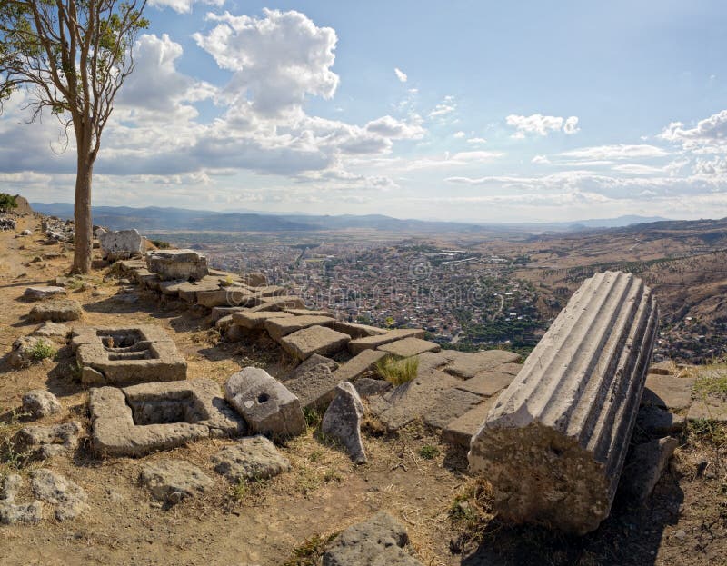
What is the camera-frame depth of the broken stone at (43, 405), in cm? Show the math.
Opposite edges: (21, 404), (60, 404)
True span across the view ≈ 36.5 cm
Apparent span = 60 - 21 = 39 px
Focal length ≈ 470 px
Depth = focal length · true span / apparent span = 470 · 36.5 / 39 = 439.9 cm
